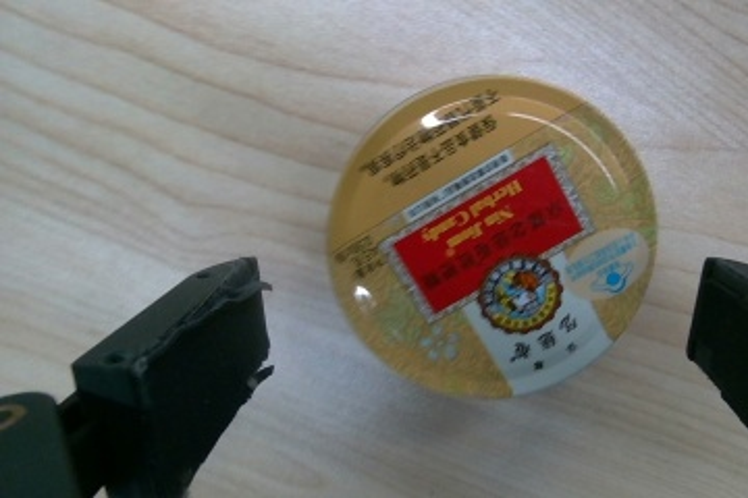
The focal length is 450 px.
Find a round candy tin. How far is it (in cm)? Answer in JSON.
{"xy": [493, 235], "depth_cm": 9.5}
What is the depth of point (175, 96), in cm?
10.8
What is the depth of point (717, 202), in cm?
11.9
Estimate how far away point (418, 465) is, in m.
0.134
